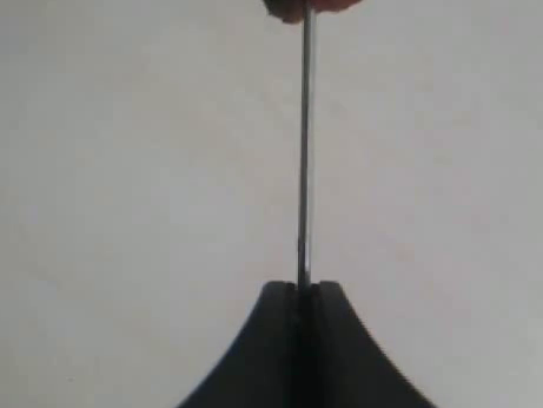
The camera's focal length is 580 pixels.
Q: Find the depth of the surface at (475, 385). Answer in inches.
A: Approximately 10.2 in
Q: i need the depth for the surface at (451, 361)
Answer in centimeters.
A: Approximately 25.8 cm
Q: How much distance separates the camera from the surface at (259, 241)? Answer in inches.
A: Approximately 9.9 in
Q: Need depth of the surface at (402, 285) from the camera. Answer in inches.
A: Approximately 10.1 in
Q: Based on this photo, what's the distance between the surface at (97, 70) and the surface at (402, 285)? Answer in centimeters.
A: Approximately 16.0 cm
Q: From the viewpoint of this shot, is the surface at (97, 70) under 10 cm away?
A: No
